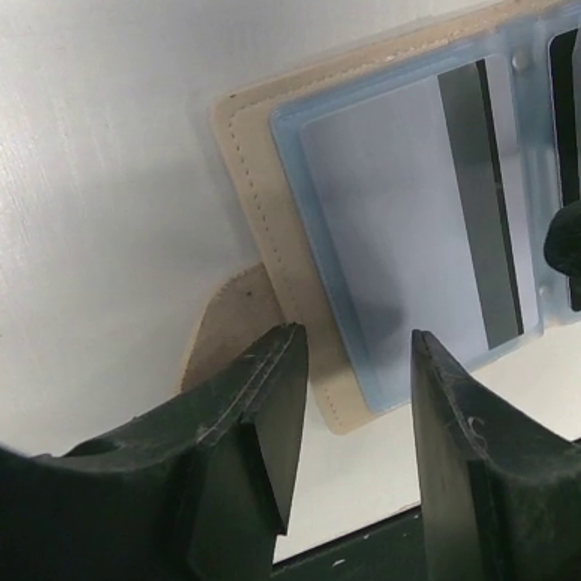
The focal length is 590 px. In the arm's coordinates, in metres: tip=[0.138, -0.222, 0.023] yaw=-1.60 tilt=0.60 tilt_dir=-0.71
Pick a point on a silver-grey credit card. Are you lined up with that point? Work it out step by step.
Silver-grey credit card: at (391, 214)
Where the gripper would land if lowered straight down: (342, 316)
Gap right in the image ≈ 0.013 m
Gap up in the image ≈ 0.027 m
Image right, in the arm's axes = (cos(yaw), sin(yaw)) = (cos(-1.60), sin(-1.60)) = (-0.029, -1.000)
Image up, in the arm's axes = (-sin(yaw), cos(yaw)) = (1.000, -0.029)
Move = gap right * image right + gap up * image up = 0.013 * (-0.029, -1.000) + 0.027 * (1.000, -0.029) = (0.027, -0.014) m
Goal = tip + move = (0.138, -0.222) + (0.027, -0.014) = (0.165, -0.236) m
Distance to move = sqrt(0.027^2 + (-0.014)^2) = 0.030 m
Lined up (within 0.02 m)? 0.030 >= 0.02, so no
